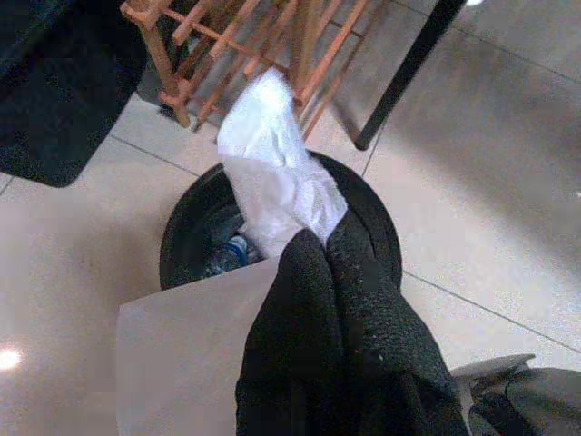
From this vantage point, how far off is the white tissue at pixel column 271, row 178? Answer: 11.7 cm
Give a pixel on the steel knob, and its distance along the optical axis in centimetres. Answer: Steel knob not found
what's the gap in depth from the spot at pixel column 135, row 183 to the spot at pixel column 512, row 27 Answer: 19.8 cm
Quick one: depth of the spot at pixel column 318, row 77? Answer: 43.7 cm
